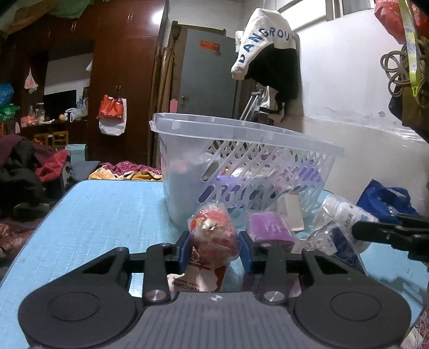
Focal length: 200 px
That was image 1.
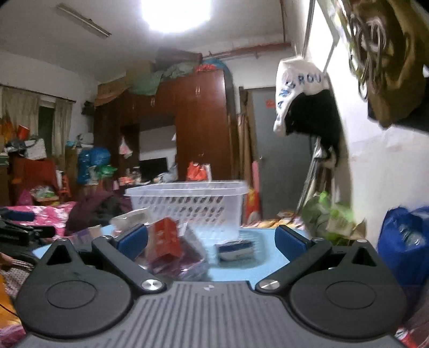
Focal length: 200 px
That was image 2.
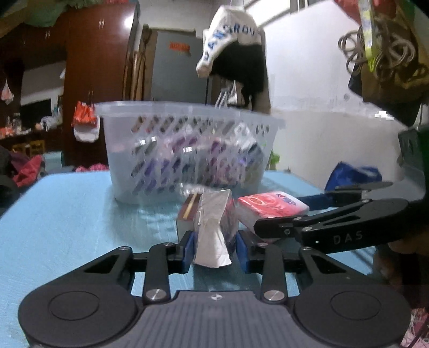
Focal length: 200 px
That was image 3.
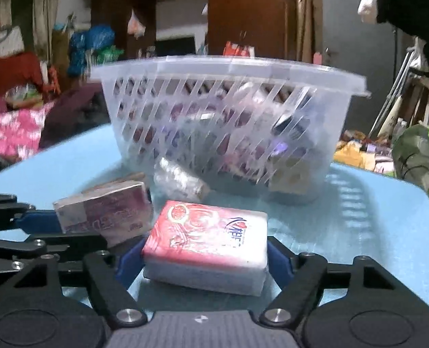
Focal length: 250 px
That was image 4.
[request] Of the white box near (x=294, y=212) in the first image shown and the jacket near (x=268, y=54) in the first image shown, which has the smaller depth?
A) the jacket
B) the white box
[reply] B
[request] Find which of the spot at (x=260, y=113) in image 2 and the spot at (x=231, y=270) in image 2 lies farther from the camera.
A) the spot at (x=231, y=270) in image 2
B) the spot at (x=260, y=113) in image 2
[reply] B
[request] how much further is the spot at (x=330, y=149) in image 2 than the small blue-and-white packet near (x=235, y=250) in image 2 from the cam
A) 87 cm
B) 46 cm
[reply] A
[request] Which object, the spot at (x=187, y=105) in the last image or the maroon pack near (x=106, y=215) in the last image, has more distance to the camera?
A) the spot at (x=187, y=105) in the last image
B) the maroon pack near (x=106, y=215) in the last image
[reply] A
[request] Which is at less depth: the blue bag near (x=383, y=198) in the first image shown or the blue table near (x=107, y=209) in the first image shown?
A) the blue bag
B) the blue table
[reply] B
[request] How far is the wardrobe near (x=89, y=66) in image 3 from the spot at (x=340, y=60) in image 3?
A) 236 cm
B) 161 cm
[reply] A
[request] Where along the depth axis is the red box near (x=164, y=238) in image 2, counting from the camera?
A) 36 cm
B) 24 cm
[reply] B
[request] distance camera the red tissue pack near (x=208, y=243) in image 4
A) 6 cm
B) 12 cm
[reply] B
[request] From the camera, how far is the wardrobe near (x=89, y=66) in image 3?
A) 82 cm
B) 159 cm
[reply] B
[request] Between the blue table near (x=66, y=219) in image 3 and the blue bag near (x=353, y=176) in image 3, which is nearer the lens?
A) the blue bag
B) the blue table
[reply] B
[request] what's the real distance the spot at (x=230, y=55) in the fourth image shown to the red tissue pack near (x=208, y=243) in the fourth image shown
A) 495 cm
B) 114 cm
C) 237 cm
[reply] C
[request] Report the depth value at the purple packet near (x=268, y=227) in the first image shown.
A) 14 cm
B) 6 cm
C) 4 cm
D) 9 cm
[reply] A
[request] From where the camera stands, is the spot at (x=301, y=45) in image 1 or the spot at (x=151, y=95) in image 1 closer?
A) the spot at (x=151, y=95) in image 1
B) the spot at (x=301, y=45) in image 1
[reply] B
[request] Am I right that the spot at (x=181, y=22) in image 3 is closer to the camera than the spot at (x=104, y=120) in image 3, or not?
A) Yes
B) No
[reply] B
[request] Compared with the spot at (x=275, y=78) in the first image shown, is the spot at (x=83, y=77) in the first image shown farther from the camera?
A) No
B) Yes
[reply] B
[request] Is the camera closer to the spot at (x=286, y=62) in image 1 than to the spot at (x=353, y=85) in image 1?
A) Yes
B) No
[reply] B
